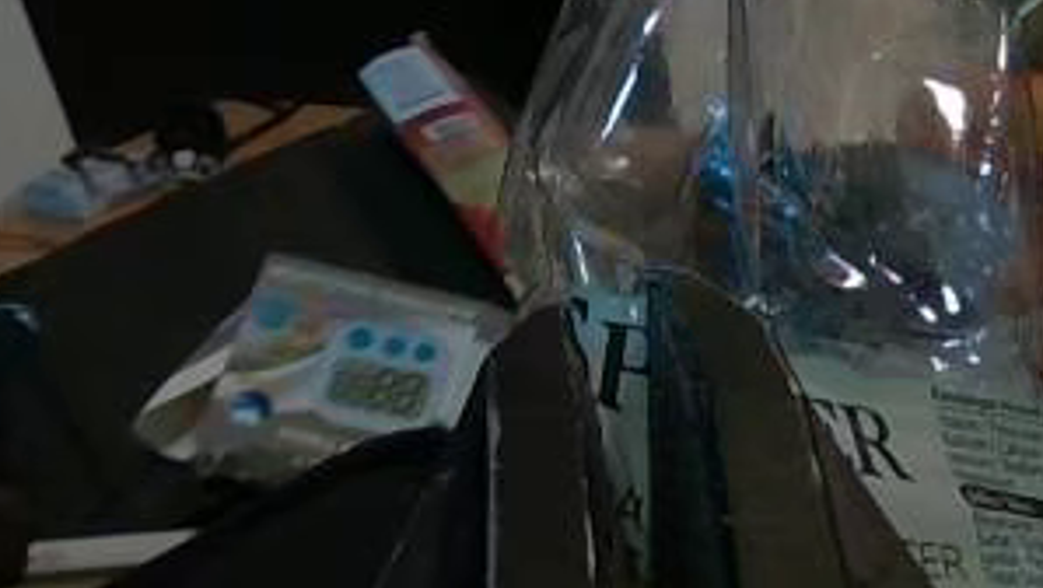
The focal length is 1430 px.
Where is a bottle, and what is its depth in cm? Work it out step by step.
Location: (771, 110)
Endpoints: (518, 267), (1035, 200)
Apparent span = √((1035 − 518)² + (267 − 200)²) = 521 px
True span ≈ 4.9 cm
Depth = focal length × true span / apparent span = 1430 × 4.9 / 521 = 13.4 cm
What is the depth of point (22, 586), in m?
0.363
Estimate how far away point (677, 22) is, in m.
0.129
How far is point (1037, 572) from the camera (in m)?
0.107
